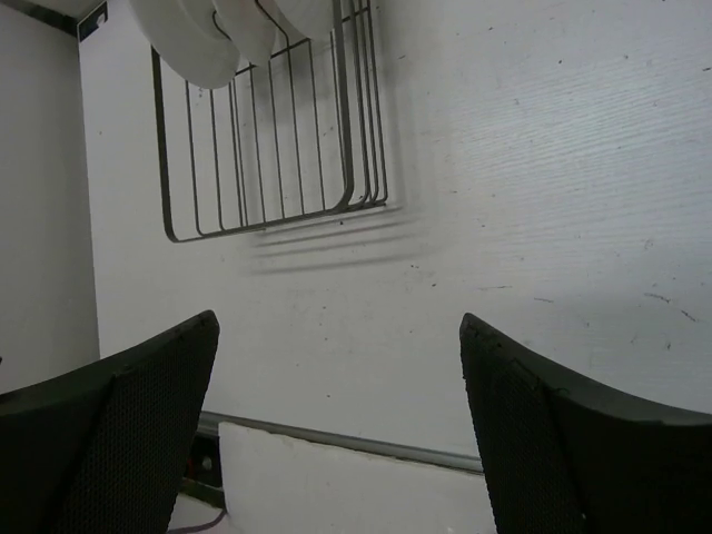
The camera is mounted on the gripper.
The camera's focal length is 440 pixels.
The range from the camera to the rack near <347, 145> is 38.3 cm.
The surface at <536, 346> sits 36.9 cm from the camera.
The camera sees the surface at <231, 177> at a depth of 58.1 cm.
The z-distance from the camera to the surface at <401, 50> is 43.0 cm.
